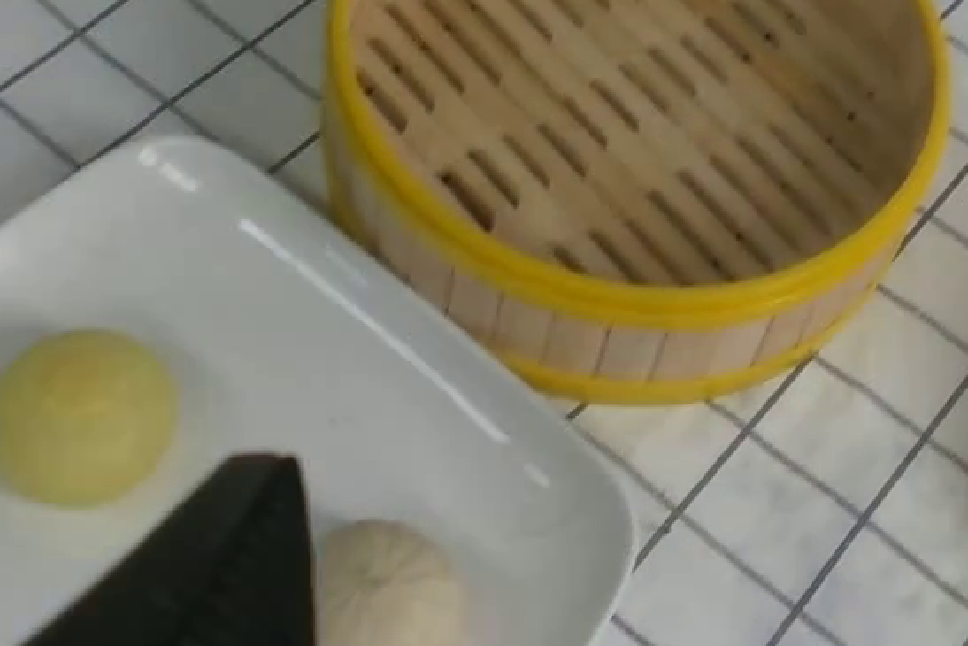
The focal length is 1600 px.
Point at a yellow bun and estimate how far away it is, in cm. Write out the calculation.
Pixel: (76, 418)
Edges: (17, 357), (140, 480)
Size in pixels = √((140 - 17)² + (480 - 357)²) = 174 px
True size ≈ 5.2 cm
Distance from the camera = focal length · true size / size in pixels = 1600 · 5.2 / 174 = 47.8 cm
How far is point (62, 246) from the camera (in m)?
0.545
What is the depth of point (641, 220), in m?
0.560
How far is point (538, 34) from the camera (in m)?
0.605
